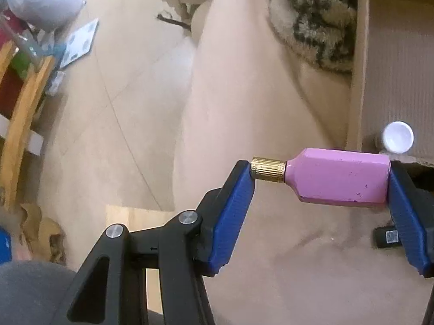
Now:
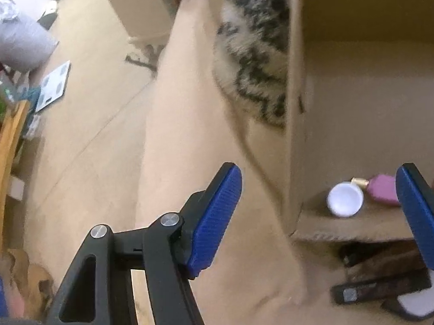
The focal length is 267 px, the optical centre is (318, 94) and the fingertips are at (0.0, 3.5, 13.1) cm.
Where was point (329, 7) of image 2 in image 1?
out of view
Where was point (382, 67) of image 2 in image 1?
[431, 27]
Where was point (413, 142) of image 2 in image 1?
out of view
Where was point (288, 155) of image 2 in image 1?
[358, 88]
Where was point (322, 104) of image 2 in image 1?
[376, 53]
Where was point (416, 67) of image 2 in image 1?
out of view
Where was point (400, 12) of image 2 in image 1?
out of view
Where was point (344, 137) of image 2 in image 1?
[396, 84]
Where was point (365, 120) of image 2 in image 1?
[415, 70]
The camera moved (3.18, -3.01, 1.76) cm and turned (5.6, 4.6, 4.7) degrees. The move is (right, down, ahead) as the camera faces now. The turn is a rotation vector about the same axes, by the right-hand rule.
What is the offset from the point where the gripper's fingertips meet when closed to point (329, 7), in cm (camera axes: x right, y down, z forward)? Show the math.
In image 1: out of view, so can't triangulate
Depth ≈ 22.7 cm
Right of the camera ≈ 0.9 cm
Down from the camera ≈ -7.7 cm
From the fingertips = (right, down, depth) - fingertips = (0.9, -7.7, 22.7) - (0.0, 3.5, 13.1) = (0.9, -11.2, 9.6) cm
Between the fingers? no
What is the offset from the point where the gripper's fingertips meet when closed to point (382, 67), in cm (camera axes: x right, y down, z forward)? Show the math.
In image 1: (431, 27)
Lens distortion: too large to triangulate
Depth ≈ 27.9 cm
Right of the camera = (x - centre x) × depth / focal length = (382 - 318) × 27.9 / 267 = 6.7 cm
Down from the camera = (y - centre y) × depth / focal length = (67 - 94) × 27.9 / 267 = -2.8 cm
From the fingertips = (right, down, depth) - fingertips = (6.7, -2.8, 27.9) - (0.0, 3.5, 13.1) = (6.7, -6.3, 14.8) cm
Between the fingers? no
